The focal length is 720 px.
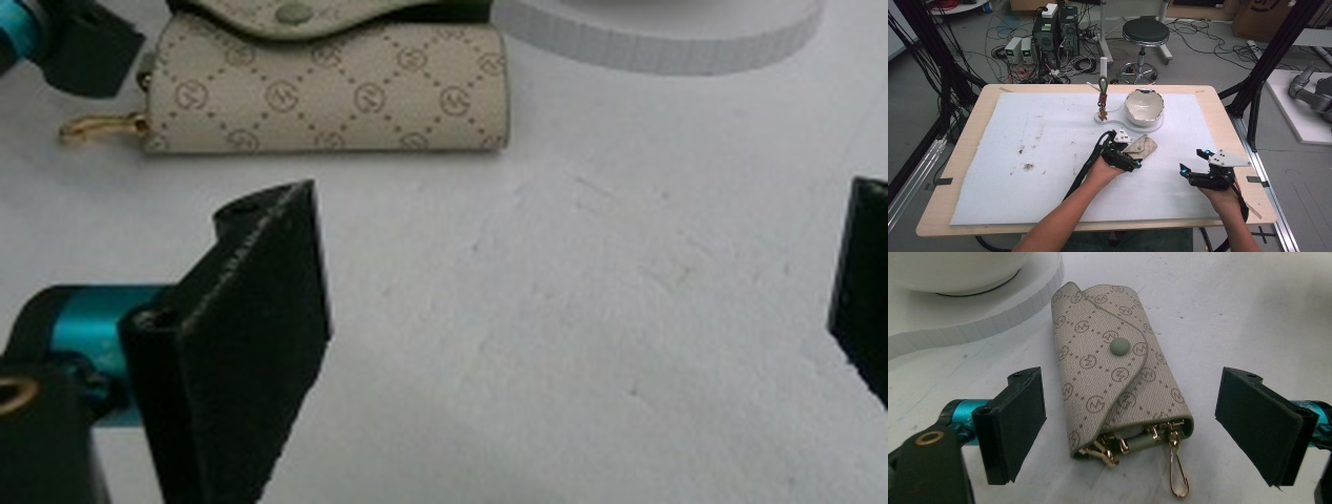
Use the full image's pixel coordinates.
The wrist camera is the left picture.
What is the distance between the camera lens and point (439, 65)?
21.4 cm

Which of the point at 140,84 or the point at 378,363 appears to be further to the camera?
the point at 140,84

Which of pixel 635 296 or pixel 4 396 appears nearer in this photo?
pixel 4 396

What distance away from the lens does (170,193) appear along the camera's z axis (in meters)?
0.21

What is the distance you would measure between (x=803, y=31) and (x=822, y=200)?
94mm

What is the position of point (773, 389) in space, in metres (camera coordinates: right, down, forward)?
(0.079, 0.033, 0.165)

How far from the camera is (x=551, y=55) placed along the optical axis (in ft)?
0.87

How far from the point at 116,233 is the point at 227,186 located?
0.100ft

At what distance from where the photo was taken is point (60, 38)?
0.594 feet

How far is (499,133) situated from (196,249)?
3.50 inches

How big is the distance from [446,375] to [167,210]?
9.3 centimetres

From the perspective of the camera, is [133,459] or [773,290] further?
[773,290]

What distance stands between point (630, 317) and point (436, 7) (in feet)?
0.38

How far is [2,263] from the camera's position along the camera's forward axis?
0.625 feet

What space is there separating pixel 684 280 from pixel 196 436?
145mm

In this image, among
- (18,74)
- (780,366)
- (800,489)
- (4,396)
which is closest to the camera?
(4,396)

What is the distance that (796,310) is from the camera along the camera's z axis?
181 mm

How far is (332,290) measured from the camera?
0.608 feet

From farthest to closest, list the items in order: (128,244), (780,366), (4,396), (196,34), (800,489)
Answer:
(196,34)
(128,244)
(780,366)
(800,489)
(4,396)

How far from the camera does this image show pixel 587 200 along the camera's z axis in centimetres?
21.0

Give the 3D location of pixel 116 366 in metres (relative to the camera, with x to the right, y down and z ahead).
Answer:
(-0.036, 0.013, 0.083)

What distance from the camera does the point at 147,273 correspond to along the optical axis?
18.9 cm

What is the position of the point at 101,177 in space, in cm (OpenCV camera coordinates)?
(-9.5, -2.1, 21.3)
